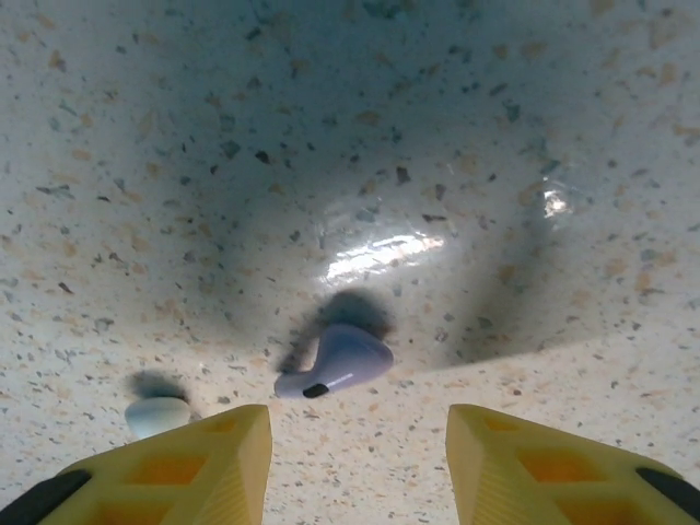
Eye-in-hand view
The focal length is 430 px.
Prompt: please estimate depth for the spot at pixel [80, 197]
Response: About 0.082 meters.

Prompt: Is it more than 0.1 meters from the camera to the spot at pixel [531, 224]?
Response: No

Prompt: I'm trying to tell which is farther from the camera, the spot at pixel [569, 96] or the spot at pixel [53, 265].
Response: That would be the spot at pixel [53, 265].

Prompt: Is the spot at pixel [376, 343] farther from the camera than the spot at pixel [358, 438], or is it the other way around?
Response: The spot at pixel [358, 438] is more distant.

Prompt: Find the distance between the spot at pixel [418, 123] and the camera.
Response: Estimated at 0.068 meters.

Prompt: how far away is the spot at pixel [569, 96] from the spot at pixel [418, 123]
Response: About 0.023 meters, straight-line.

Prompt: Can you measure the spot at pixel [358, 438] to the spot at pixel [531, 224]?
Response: Somewhere around 0.079 meters.

